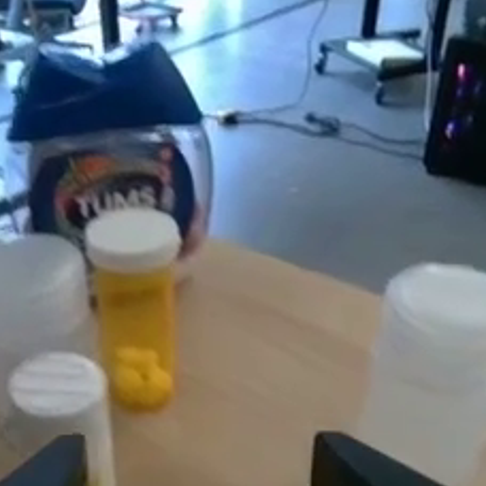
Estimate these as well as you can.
1. Scrolling through this picture from its lower end, which of the large blue-topped bottle at pixel x=105, y=128 or the orange medicine bottle at pixel x=135, y=233 do you come across first?
The orange medicine bottle
2. To drag the large blue-topped bottle at pixel x=105, y=128 away from the centre of the photo, which way should it be pulled, left or right?
Left
